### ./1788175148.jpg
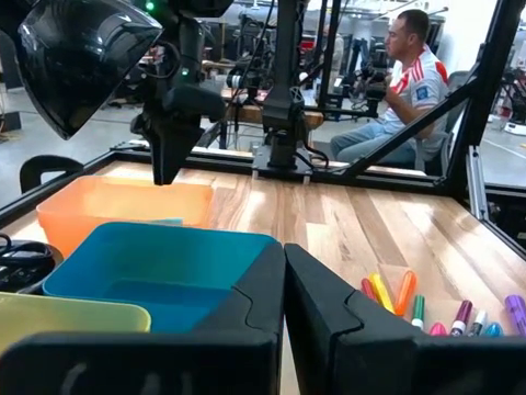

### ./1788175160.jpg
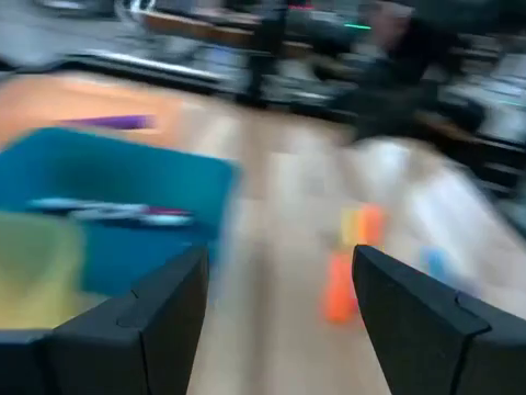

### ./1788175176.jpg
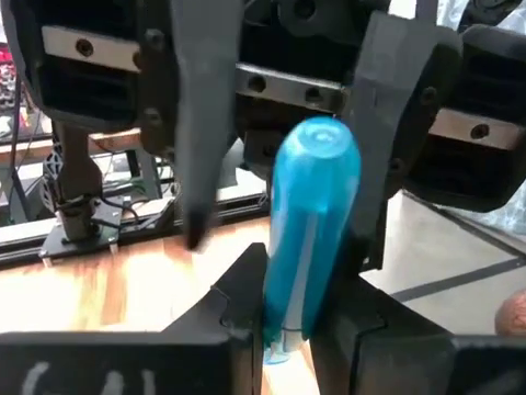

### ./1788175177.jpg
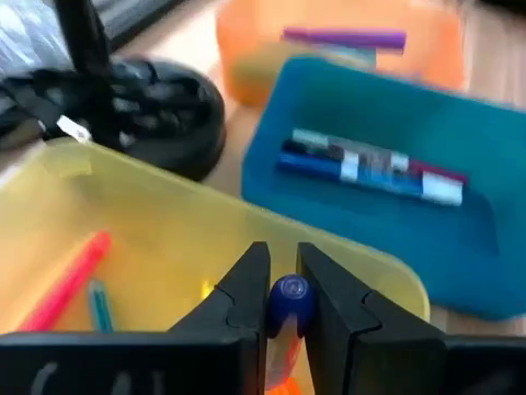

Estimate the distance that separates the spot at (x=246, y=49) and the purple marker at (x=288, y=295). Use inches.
9.0

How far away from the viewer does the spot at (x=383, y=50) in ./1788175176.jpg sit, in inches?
3.9

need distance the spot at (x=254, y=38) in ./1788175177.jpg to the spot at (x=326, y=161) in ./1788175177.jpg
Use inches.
4.1

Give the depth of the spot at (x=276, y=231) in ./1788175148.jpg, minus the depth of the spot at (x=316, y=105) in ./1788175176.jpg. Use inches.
16.4

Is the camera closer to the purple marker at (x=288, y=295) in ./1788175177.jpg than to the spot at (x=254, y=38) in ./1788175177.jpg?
yep

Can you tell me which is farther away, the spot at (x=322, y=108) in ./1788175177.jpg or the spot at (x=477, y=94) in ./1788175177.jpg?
spot at (x=477, y=94) in ./1788175177.jpg

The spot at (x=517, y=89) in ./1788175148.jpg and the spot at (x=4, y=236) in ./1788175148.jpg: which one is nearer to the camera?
spot at (x=4, y=236) in ./1788175148.jpg

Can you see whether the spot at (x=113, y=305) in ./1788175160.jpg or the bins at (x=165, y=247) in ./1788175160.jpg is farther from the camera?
bins at (x=165, y=247) in ./1788175160.jpg

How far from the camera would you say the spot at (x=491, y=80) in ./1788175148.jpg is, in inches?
26.3

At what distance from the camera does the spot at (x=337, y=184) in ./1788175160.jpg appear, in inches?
19.4

